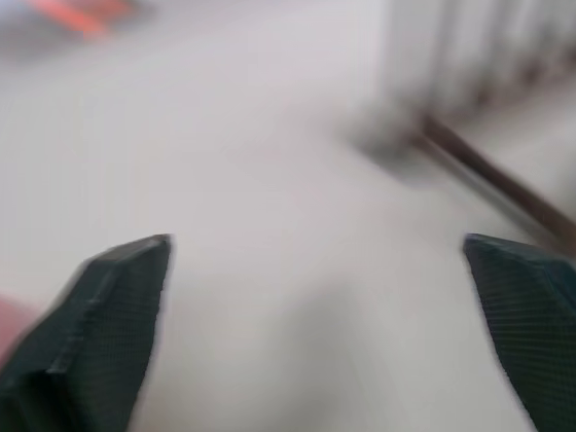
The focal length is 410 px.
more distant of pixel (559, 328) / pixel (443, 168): pixel (443, 168)
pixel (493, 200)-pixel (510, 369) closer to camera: pixel (510, 369)
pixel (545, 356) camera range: 71 mm
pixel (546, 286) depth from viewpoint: 71 mm
